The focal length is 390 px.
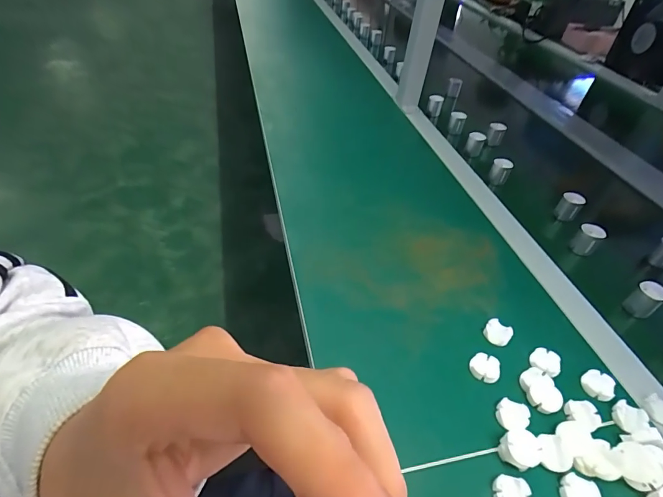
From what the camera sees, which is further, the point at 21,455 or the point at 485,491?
the point at 485,491

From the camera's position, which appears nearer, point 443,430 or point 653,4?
point 443,430

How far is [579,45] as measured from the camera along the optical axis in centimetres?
123.6

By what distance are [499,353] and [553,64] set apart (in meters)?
1.243

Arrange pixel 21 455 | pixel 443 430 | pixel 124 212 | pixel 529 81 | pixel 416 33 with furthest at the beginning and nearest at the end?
pixel 124 212, pixel 529 81, pixel 416 33, pixel 443 430, pixel 21 455

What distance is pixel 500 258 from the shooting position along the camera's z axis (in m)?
0.497

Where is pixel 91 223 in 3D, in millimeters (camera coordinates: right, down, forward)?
(-901, -94, 1466)

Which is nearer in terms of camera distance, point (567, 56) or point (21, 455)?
point (21, 455)

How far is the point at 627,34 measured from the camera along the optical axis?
3.508 feet

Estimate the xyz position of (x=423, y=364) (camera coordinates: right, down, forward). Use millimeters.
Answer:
(91, 115, 388)

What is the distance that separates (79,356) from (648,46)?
140.4cm

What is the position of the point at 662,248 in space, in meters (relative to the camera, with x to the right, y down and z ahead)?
(0.443, 0.000, 0.524)

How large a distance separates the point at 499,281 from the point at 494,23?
139.8cm

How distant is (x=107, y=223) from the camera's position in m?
1.471

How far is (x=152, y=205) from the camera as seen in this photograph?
1587 mm

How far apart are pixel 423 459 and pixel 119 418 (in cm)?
28.7

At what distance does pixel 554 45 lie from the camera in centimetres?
126.0

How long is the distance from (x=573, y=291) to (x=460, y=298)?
13.4cm

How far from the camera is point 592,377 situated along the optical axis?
37.9cm

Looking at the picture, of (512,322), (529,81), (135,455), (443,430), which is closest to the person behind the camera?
(135,455)

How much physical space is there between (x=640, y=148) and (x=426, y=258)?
0.864m

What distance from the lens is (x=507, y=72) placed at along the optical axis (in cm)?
141.2

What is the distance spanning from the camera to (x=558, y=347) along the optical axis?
0.398m
